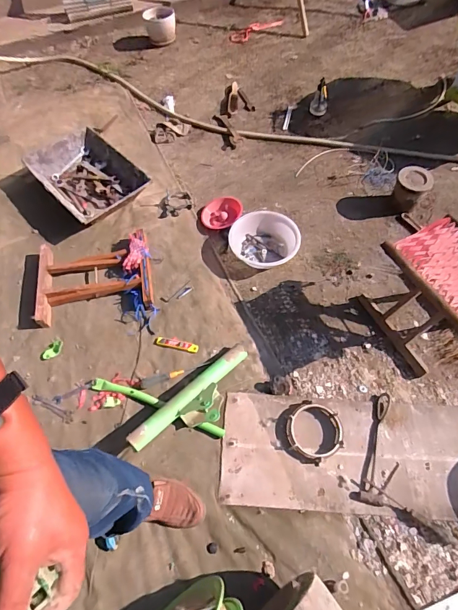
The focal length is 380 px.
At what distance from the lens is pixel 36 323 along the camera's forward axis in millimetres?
1283

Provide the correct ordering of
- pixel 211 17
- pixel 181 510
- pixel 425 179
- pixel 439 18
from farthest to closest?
pixel 211 17
pixel 439 18
pixel 425 179
pixel 181 510

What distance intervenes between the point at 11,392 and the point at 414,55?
6.964ft

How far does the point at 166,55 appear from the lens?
6.360 feet

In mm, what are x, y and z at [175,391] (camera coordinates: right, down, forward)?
(-160, 257, 1129)

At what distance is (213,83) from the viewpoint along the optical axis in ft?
5.853

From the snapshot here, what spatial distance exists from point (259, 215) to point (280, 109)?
619mm

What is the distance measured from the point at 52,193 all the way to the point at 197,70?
0.962 metres

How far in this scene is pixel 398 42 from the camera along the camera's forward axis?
69.25 inches

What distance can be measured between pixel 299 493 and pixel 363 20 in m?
2.139

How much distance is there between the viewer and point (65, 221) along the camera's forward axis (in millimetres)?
1442

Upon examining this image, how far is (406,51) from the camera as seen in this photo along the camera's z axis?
1.742 m

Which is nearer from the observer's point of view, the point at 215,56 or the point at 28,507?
the point at 28,507

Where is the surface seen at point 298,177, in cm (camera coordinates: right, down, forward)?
(27.9, -50.9, 151.5)

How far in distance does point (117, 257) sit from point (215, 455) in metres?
0.752

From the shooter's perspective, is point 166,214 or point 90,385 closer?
point 90,385

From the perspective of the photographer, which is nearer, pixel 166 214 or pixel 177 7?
pixel 166 214

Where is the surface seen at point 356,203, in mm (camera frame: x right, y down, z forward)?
(491, -391, 1462)

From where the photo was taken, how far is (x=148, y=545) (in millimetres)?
951

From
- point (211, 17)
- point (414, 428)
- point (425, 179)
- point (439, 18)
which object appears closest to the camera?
point (414, 428)

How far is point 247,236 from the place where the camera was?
4.592 feet

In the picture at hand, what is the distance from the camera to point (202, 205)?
148.4cm

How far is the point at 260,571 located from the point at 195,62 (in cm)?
209.8
